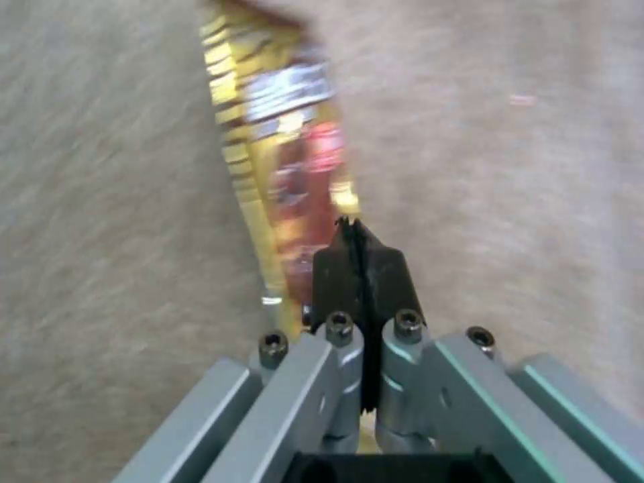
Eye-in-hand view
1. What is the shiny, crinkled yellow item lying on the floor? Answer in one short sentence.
It looks like a foil snack wrapper or packet.
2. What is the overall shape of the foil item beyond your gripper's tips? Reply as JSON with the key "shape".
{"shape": "long, narrow strip"}
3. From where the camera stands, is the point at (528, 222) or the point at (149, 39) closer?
point at (149, 39)
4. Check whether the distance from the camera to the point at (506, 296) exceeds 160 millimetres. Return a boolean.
True
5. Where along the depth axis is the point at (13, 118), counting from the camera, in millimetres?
149
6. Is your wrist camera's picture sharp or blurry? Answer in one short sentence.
The picture is blurry, especially beyond the gripper.
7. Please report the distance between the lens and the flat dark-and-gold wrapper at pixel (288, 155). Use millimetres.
168
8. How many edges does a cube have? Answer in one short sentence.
A cube has twelve edges.
